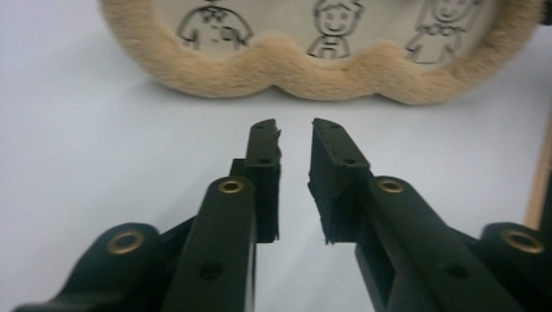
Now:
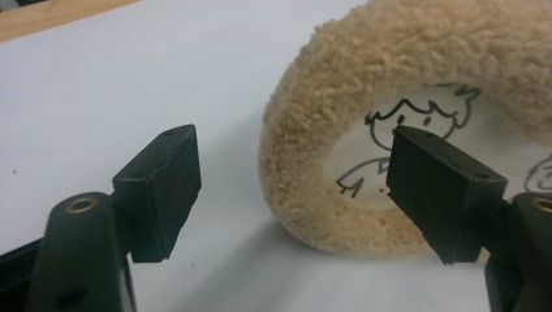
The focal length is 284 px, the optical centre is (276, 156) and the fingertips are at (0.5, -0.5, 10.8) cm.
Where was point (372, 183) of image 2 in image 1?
[208, 35]
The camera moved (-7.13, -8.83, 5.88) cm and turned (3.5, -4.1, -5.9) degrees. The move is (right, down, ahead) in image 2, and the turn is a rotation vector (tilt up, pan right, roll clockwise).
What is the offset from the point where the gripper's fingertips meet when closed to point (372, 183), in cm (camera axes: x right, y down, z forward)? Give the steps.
In image 1: (208, 35)
Lens distortion: small
With the camera's turn undone = (208, 35) rotated by (-3.5, 4.1, 5.9) degrees = (242, 51)
Disparity in y = 51 − 183 = -132 px
Pixels from centre = 51 − 156 = -105 px
Depth = (focal length × move down − pixels from centre × move ahead) / disparity = (284 × (-8.83) − (-105) × 5.88) / (-132) = (-2507.72 − (-617.4)) / (-132) = -1890.32 / (-132) = 14.3 cm
Right of the camera = (x − centre x) × depth / focal length = (372 − 276) × 14.3 / 284 = 4.8 cm
Down from the camera = (y − centre y) × depth / focal length = (183 − 156) × 14.3 / 284 = 1.4 cm
Offset = (right, down, depth) − fingertips = (4.8, 1.4, 14.3) − (0.5, -0.5, 10.8) = (4.3, 1.9, 3.5) cm
Would the fingertips close on that exact spot? no
